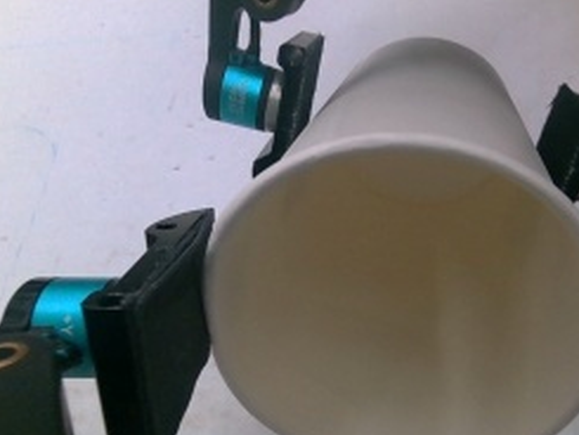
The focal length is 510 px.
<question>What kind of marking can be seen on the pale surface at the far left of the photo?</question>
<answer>Faint blue lines</answer>
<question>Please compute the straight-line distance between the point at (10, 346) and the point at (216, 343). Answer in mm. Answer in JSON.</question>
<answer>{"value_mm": 32}</answer>
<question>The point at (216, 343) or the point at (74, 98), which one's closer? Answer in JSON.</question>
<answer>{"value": "point at (216, 343)"}</answer>
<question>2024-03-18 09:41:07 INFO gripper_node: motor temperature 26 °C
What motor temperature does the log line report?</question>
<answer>26 °C</answer>
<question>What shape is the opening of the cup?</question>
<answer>Round</answer>
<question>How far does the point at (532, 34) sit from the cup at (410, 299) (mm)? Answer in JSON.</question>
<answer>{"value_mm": 225}</answer>
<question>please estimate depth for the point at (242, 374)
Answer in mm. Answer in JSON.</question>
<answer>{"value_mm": 93}</answer>
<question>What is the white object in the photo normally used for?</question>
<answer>It is normally used for holding drinks.</answer>
